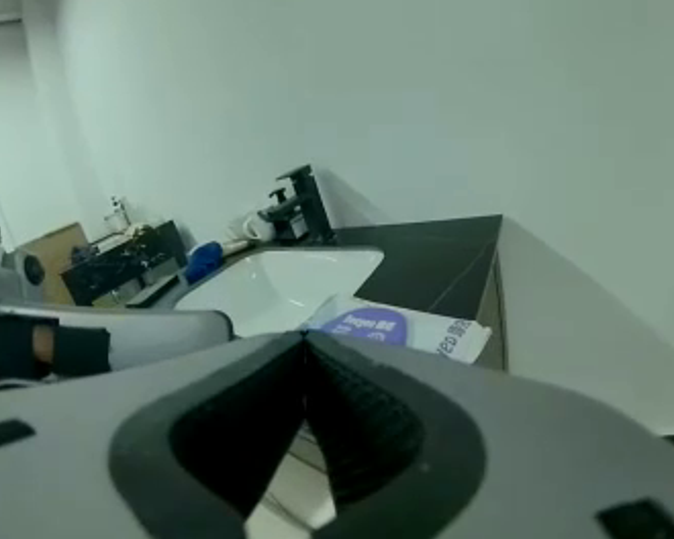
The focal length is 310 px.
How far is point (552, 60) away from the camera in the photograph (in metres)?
0.35

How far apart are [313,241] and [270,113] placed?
13.19 inches

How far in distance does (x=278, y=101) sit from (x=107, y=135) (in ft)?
4.04

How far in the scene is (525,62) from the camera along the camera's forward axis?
377 millimetres

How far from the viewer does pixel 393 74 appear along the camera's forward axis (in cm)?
49.0

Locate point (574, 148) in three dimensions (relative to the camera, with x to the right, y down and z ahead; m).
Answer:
(0.393, -0.172, 0.415)

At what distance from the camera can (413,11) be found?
1.329 feet

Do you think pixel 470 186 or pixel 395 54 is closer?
pixel 395 54

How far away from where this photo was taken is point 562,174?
17.66 inches

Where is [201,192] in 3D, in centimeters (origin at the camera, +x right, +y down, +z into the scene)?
(-47.0, -25.0, 97.9)

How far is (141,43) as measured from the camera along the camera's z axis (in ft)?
2.57

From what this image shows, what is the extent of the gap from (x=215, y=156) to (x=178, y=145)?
207 mm

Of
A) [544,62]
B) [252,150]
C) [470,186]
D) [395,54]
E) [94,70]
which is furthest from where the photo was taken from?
[94,70]

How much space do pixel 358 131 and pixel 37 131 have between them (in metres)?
2.31

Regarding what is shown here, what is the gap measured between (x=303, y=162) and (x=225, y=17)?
44.5 centimetres

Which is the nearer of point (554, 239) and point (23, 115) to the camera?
point (554, 239)

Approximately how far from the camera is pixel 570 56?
0.34m

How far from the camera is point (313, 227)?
718 mm

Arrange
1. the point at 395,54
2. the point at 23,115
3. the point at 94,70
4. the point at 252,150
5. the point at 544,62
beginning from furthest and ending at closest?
the point at 23,115
the point at 94,70
the point at 252,150
the point at 395,54
the point at 544,62

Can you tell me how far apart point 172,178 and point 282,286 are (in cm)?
65.6

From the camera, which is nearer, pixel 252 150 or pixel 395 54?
pixel 395 54

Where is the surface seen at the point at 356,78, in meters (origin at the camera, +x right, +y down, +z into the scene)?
(0.045, -0.369, 0.527)

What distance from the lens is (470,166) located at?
52.0 cm
